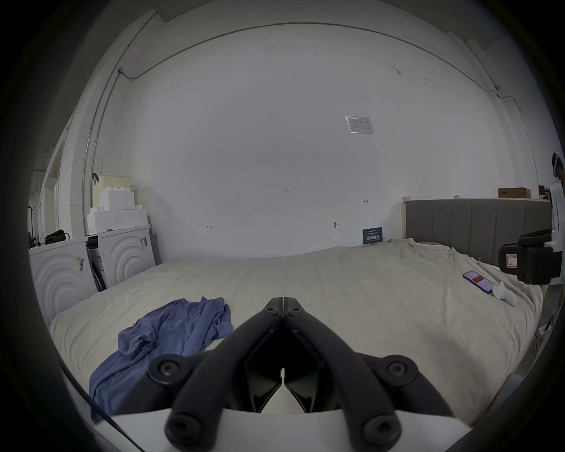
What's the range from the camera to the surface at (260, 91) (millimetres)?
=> 1110 millimetres
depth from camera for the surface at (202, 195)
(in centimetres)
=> 123.7 centimetres
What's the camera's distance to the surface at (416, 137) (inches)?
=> 42.4 inches
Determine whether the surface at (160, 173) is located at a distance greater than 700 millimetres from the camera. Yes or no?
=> Yes
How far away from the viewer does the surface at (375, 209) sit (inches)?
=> 46.5 inches
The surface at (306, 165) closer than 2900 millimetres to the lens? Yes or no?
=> Yes
